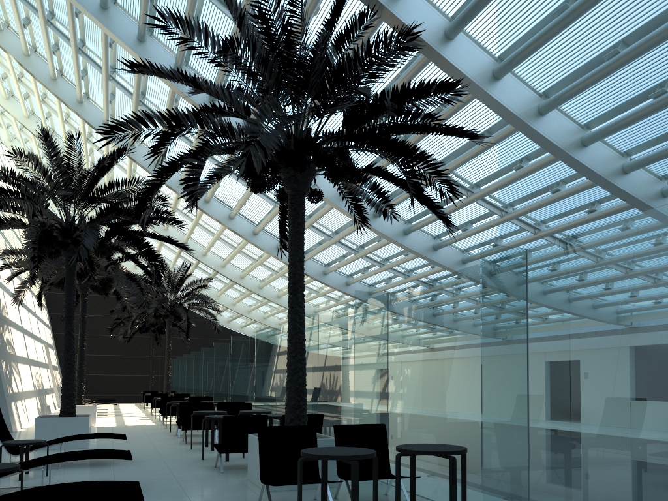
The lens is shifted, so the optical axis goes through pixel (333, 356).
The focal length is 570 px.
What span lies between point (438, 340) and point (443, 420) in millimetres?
930

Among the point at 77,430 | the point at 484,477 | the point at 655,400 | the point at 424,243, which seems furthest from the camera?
the point at 424,243

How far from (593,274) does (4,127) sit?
1168 inches

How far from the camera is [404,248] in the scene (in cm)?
1515

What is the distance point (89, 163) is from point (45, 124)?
78.2 inches

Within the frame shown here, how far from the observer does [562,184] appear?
11.1 metres

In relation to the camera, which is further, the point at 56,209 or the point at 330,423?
the point at 56,209

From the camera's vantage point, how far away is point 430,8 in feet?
27.4

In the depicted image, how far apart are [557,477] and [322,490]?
2.12 meters

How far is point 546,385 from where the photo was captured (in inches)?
197

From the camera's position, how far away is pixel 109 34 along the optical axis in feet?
41.5

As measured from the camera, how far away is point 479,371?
5929mm

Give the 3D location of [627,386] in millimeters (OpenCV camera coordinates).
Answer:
(2180, 224, 4219)

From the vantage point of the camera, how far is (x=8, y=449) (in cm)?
879

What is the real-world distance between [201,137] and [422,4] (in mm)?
8488

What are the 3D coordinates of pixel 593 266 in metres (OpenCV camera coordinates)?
(2.08, -0.72, 4.55)

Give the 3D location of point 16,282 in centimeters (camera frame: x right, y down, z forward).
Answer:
(-1250, -292, 2241)

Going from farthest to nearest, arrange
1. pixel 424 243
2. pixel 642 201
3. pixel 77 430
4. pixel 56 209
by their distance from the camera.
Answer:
1. pixel 56 209
2. pixel 424 243
3. pixel 77 430
4. pixel 642 201

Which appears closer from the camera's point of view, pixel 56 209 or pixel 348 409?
pixel 348 409

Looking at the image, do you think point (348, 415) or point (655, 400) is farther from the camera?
point (348, 415)

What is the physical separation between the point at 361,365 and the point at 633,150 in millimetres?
6243

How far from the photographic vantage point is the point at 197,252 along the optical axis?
25.0 meters

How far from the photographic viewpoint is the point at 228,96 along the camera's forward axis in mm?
7534
